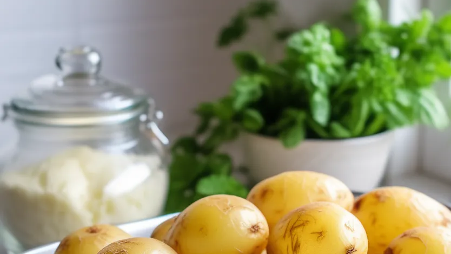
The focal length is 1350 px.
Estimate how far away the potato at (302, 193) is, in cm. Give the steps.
Endpoints: (255, 205), (345, 185)
Actual size ~ 6.5 cm
Size in pixels = sqrt((345 - 255)**2 + (205 - 185)**2) = 92 px
Distance from the camera = focal length * actual size / size in pixels = 1350 * 6.5 / 92 = 95.4 cm
